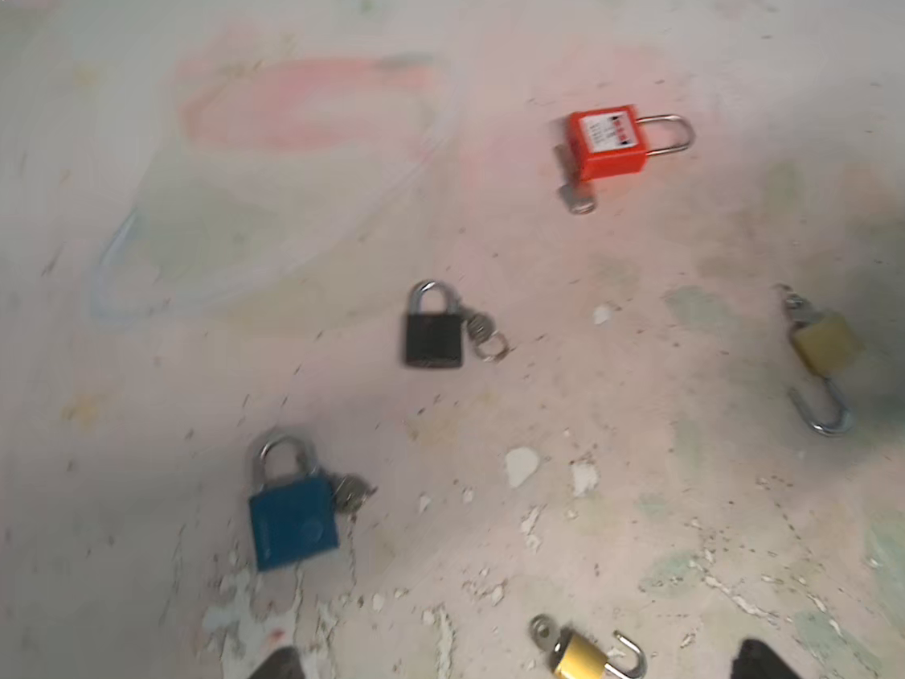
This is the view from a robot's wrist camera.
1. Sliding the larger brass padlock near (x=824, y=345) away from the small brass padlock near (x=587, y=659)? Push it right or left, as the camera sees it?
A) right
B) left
A
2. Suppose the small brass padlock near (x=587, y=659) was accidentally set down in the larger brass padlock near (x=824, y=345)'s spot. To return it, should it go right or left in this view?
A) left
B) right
A
